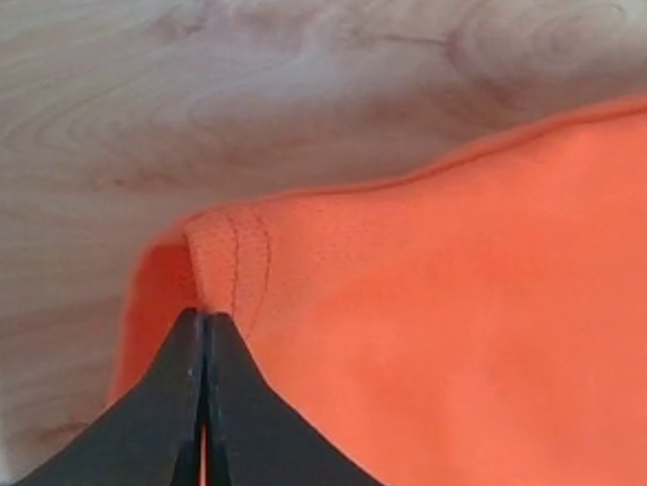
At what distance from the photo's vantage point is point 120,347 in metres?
0.235

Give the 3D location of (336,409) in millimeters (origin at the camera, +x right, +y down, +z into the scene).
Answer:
(3, 51, 266)

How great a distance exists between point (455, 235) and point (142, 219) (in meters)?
0.093

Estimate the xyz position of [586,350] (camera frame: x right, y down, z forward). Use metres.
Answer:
(0.085, 0.035, 0.298)

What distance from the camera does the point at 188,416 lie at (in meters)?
0.098

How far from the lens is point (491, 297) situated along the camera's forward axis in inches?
10.95

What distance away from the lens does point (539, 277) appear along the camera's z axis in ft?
0.928

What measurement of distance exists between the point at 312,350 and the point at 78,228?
7.8 cm

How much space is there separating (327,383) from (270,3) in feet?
0.369

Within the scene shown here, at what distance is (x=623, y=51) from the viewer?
283 millimetres

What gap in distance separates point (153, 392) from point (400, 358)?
0.173m

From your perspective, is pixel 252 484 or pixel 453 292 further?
pixel 453 292

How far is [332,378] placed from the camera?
0.263m

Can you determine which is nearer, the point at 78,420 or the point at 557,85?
the point at 78,420

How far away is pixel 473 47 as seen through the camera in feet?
0.861

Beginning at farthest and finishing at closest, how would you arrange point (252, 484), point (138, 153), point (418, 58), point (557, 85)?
point (557, 85) → point (418, 58) → point (138, 153) → point (252, 484)

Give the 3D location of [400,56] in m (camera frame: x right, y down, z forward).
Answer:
(0.022, -0.054, 0.254)

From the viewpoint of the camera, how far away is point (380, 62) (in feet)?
0.826

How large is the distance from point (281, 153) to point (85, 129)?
56mm

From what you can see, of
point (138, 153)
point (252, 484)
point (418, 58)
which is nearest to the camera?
point (252, 484)

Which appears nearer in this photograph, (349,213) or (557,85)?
(349,213)

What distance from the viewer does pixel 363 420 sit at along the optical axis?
271mm

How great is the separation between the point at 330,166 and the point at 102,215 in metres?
0.067
